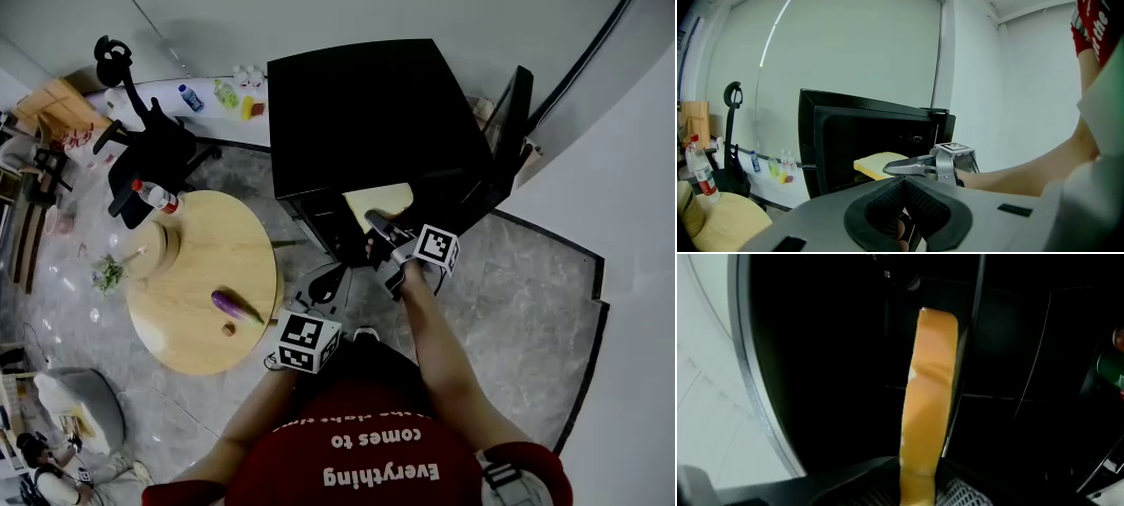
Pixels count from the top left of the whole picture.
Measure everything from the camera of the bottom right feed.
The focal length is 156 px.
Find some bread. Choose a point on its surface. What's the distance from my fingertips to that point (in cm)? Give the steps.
Where the fingertips would meet: pixel (911, 456), depth ≈ 10.7 cm
Bread: pixel (924, 412), depth ≈ 8.4 cm
Forward = object depth - fingertip depth = 8.4 - 10.7 = -2.3 cm
Right of the fingertips ≈ 0.9 cm
Down from the fingertips ≈ -3.7 cm
Straight-line distance = √(forward² + right² + down²) = √((-2.3)² + 0.9² + (-3.7)²) = 4.4 cm
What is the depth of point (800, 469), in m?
0.130
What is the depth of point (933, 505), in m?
0.089
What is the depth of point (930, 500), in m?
0.089
